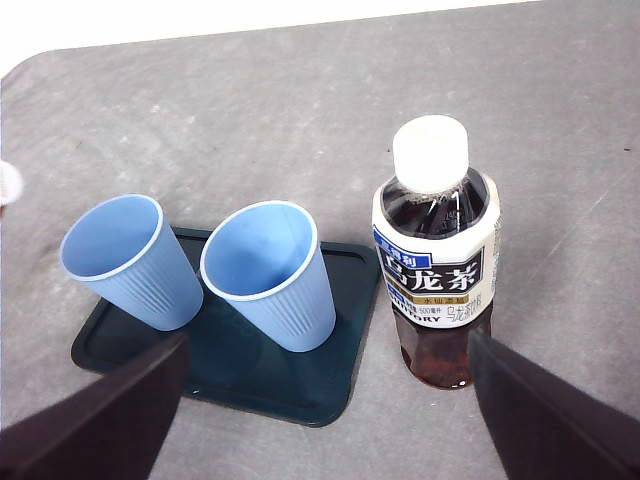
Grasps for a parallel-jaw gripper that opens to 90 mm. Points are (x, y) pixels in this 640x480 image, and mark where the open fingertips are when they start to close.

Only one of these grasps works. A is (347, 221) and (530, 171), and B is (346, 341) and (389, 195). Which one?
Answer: A

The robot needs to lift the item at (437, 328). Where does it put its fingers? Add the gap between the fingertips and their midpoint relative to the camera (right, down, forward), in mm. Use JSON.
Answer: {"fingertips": [[362, 208], [511, 199]], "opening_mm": 65, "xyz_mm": [48, -16, 204]}

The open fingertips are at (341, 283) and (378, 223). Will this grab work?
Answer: No

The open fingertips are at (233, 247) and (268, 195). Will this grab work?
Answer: No

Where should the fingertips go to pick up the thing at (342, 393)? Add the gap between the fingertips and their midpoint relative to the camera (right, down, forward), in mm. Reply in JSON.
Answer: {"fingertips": [[211, 304], [336, 279]], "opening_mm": 90, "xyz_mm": [-38, 37, 312]}

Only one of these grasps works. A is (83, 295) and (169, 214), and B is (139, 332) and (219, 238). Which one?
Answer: A

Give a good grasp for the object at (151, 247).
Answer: [[82, 293], [174, 217]]

